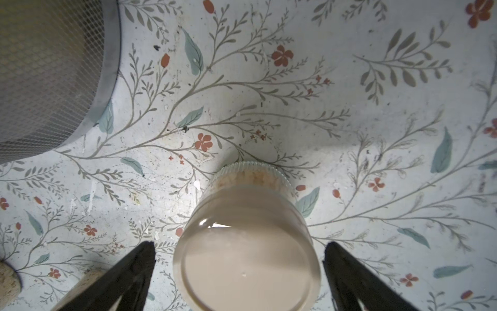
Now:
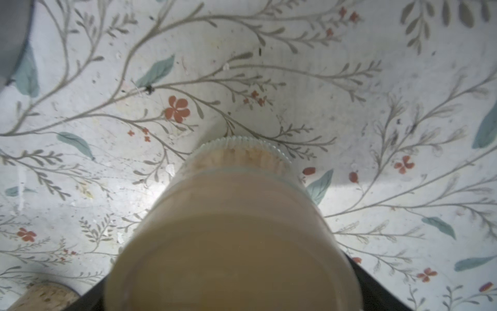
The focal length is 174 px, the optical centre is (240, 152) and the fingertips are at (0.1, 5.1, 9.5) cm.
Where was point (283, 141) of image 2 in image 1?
[279, 165]
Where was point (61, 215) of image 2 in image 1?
[116, 216]
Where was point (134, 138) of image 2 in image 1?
[173, 162]
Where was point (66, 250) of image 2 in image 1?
[117, 243]
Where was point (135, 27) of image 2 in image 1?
[178, 90]
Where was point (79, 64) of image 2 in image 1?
[140, 113]
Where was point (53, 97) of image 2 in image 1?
[121, 134]
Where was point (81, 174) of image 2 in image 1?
[134, 186]
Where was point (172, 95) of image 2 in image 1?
[200, 133]
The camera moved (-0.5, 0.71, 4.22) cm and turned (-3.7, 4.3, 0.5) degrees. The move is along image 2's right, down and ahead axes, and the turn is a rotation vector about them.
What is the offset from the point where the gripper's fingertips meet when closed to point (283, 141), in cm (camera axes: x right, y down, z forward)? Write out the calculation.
Match in image 1: (279, 165)
Lens distortion: small
With the camera's turn undone = (279, 165) rotated by (3.7, -4.3, -0.5) degrees = (265, 153)
Disparity in x = 265 - 283 = -18 px
Pixels from centre = 265 - 240 = 25 px
Depth = (focal length * move right - pixels from centre * move ahead) / disparity = (174 * (-0.5) - 25 * 4.22) / (-18) = (-87 - 105.5) / (-18) = -192.5 / (-18) = 10.7 cm
Right of the camera = (x - centre x) * depth / focal length = (283 - 240) * 10.7 / 174 = 2.6 cm
Down from the camera = (y - centre y) * depth / focal length = (141 - 152) * 10.7 / 174 = -0.7 cm
Offset = (right, down, depth) - fingertips = (2.6, -0.7, 10.7) - (0.1, 5.1, 9.5) = (2.5, -5.8, 1.2) cm
Is that point where the fingertips would close? no
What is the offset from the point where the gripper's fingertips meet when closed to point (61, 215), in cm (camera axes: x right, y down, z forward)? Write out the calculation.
Match in image 1: (116, 216)
Lens distortion: small
With the camera's turn undone = (116, 216) rotated by (3.7, -4.3, -0.5) degrees = (99, 208)
Disparity in x = 99 - 61 = 38 px
Pixels from centre = 99 - 240 = -141 px
Depth = (focal length * move right - pixels from centre * move ahead) / disparity = (174 * (-0.5) - (-141) * 4.22) / 38 = (-87 - (-595.02)) / 38 = 508.02 / 38 = 13.4 cm
Right of the camera: about -13.8 cm
Down from the camera: about 4.5 cm
Offset = (right, down, depth) - fingertips = (-13.8, 4.5, 13.4) - (0.1, 5.1, 9.5) = (-13.9, -0.6, 3.9) cm
Is that point where the fingertips would close? no
